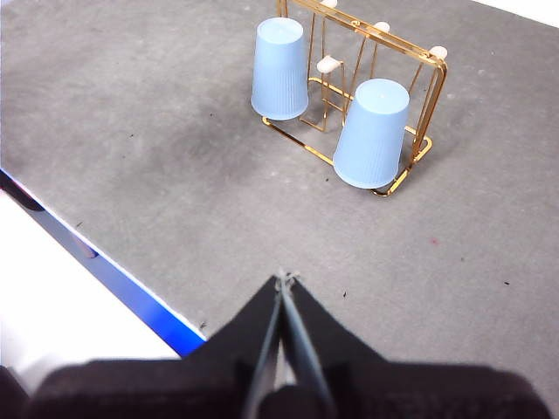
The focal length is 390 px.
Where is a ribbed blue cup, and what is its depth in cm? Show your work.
Position in the image: (280, 93)
Opposite edges: (253, 68), (306, 68)
Apparent span = 306 - 253 = 53 px
Real span ≈ 6.5 cm
Depth = focal length × real span / apparent span = 390 × 6.5 / 53 = 47.8 cm
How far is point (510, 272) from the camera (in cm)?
45.7
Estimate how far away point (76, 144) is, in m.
0.575
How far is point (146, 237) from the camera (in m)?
0.490
